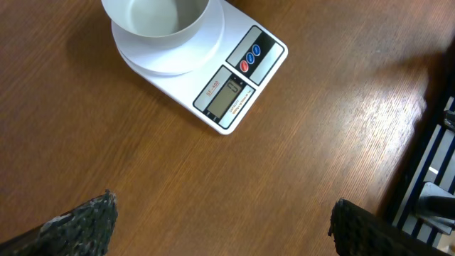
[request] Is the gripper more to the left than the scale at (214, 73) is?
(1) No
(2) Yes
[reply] 1
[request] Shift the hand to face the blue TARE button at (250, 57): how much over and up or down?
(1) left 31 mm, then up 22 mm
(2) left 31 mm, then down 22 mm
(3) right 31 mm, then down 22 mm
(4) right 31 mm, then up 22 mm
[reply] 4
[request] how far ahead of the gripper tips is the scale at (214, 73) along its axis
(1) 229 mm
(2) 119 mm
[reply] 1
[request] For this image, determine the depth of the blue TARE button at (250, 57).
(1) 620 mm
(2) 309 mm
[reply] 2
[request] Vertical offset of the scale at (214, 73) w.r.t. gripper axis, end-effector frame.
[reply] up 4 mm
